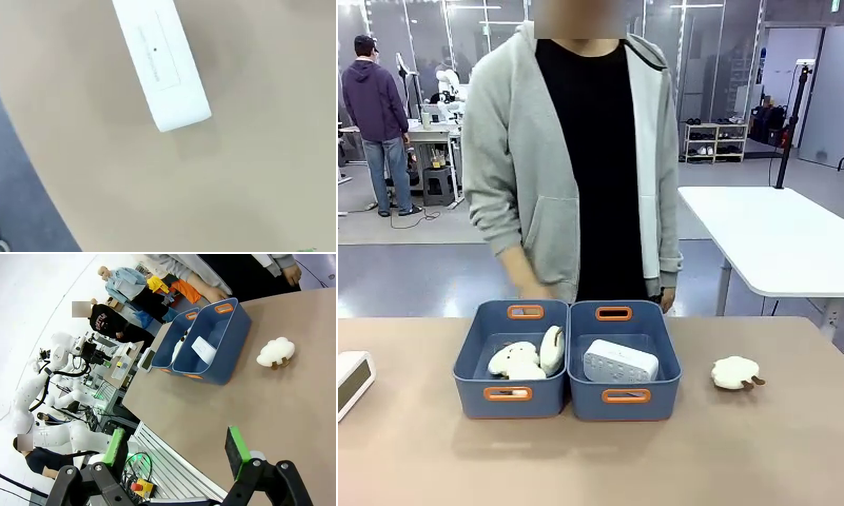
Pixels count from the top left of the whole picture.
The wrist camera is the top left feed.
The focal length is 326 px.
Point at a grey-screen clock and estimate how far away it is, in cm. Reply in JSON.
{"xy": [161, 53], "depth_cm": 24.8}
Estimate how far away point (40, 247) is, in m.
1.330
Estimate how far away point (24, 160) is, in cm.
121.7
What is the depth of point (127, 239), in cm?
37.2
